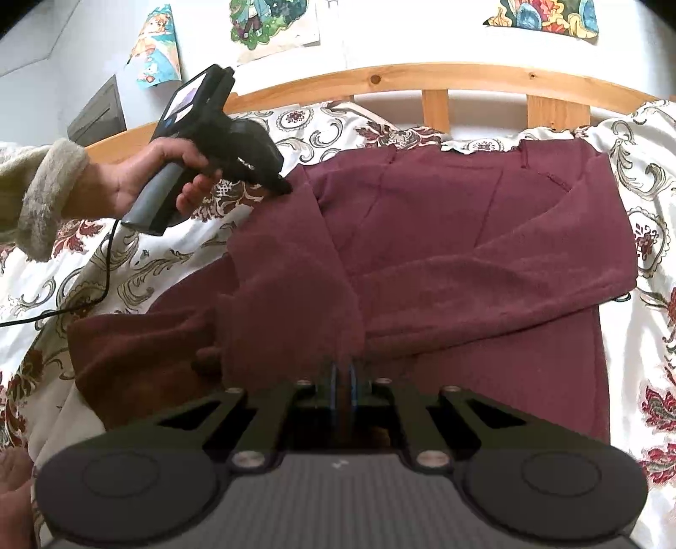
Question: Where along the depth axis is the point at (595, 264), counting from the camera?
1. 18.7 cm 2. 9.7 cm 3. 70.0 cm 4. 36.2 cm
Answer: 1.

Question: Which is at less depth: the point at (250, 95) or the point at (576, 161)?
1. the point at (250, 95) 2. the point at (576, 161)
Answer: 2.

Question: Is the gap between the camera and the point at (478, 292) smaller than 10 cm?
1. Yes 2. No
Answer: 2.

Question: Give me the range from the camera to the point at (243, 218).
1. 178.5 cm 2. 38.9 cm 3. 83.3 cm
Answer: 2.

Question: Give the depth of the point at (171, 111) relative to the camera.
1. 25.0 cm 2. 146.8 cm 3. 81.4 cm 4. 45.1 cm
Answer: 1.

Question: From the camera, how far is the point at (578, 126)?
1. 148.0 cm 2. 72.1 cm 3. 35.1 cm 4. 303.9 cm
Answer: 3.

